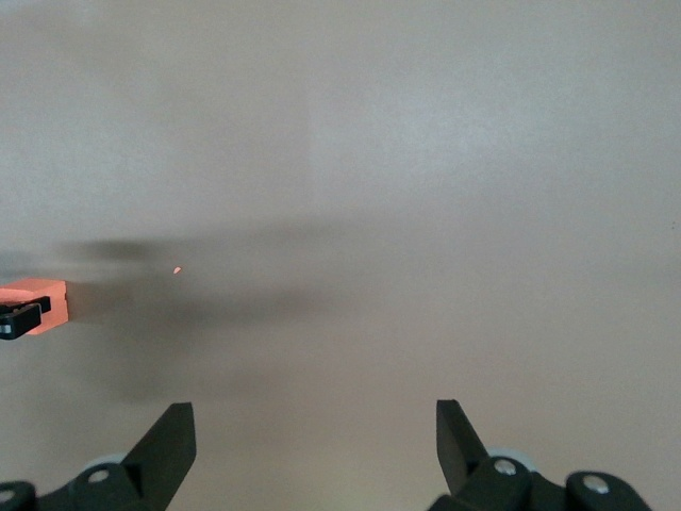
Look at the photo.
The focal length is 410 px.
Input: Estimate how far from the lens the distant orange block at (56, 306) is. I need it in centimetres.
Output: I'd estimate 59.7 centimetres.
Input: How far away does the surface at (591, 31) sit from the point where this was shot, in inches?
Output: Roughly 19.4 inches.
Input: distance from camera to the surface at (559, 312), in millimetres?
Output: Roughly 566 millimetres.
